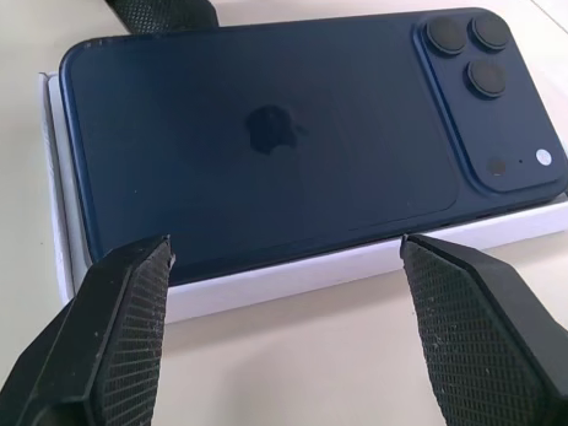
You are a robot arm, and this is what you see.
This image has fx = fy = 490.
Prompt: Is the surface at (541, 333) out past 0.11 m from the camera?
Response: nope

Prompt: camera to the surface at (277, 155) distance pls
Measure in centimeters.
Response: 14.7 cm

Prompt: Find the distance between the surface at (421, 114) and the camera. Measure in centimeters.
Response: 17.1 cm

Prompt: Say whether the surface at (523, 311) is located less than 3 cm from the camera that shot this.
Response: nope

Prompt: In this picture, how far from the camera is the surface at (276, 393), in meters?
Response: 0.139 m

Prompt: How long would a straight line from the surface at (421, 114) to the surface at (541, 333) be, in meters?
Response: 0.117 m

